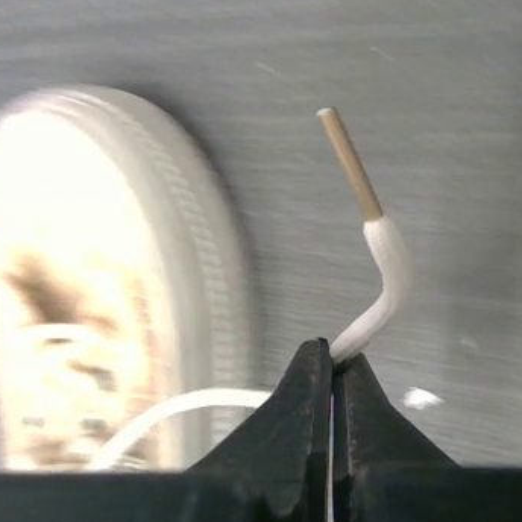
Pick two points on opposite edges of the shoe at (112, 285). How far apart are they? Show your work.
Real size: about 11.8 cm
Edge pixels: (94, 87), (126, 423)
Size in pixels = sqrt((126 - 94)^2 + (423 - 87)^2) = 338 px
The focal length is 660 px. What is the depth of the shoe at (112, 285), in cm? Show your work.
Distance = focal length * real size / size in pixels = 660 * 11.8 / 338 = 23.0 cm
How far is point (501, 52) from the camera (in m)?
0.203
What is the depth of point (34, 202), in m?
0.231
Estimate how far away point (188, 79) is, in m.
0.253
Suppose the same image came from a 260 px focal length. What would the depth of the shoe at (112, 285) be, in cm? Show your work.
Distance = focal length * real size / size in pixels = 260 * 11.8 / 338 = 9.1 cm
